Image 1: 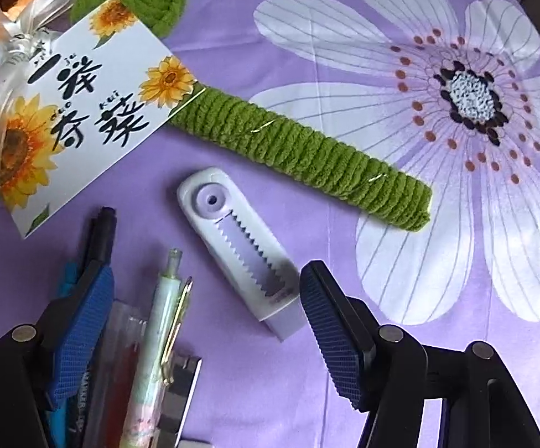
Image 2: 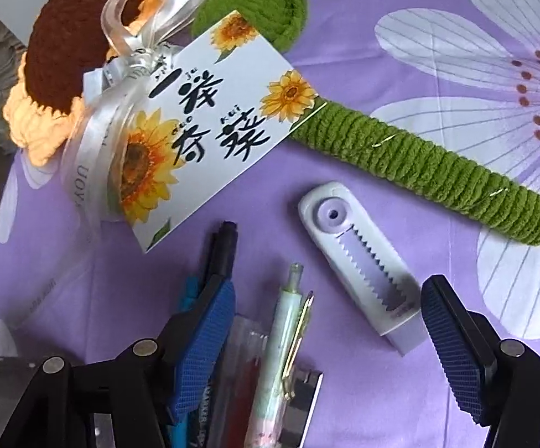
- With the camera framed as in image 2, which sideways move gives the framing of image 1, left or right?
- Right.
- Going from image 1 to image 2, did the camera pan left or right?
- Left.
